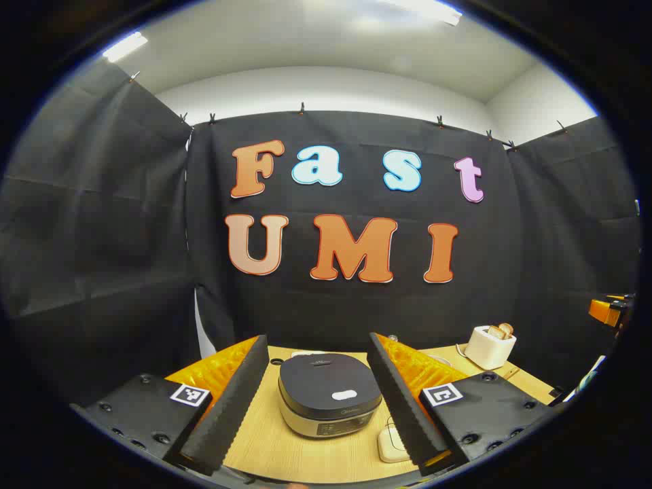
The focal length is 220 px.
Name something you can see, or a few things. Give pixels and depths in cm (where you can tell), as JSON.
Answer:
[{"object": "dark rice cooker", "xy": [329, 394], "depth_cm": 33.5}, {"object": "wooden table", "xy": [273, 447]}, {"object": "toaster", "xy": [490, 345]}]

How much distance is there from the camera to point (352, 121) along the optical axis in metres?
0.922

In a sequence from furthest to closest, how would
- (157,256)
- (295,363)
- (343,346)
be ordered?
1. (343,346)
2. (157,256)
3. (295,363)

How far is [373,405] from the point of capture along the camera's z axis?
323 mm

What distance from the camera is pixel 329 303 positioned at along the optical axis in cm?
92.6

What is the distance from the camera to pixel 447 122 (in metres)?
0.845

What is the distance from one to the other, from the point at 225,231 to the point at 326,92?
1.031 meters

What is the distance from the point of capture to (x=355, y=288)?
91.6 centimetres

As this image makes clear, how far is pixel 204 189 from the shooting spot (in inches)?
39.09

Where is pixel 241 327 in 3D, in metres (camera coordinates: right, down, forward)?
(-0.445, 0.496, 1.011)

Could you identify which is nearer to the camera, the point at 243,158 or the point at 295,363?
the point at 295,363

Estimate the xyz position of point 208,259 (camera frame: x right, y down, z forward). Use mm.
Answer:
(-609, 85, 1012)

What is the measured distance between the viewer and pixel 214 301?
102.0 centimetres

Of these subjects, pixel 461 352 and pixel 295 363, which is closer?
pixel 295 363

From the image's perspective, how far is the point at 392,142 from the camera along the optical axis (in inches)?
36.10

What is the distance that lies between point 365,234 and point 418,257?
27.0 cm

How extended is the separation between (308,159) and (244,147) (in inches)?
14.10

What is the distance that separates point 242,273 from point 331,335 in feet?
1.758
